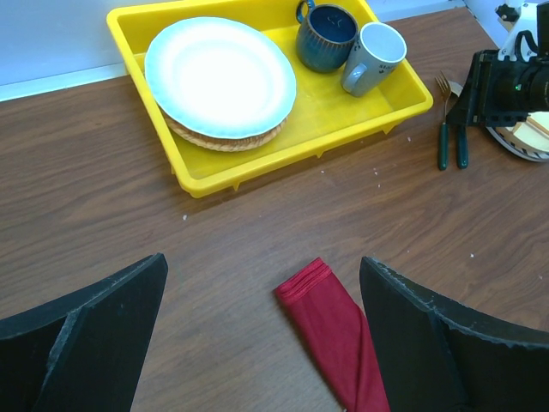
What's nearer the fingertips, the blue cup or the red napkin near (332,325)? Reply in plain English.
Between the red napkin and the blue cup, the end-of-arm tool is nearest to the red napkin.
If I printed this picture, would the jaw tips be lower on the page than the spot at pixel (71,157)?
Yes.
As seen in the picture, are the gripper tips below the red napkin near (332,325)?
No.
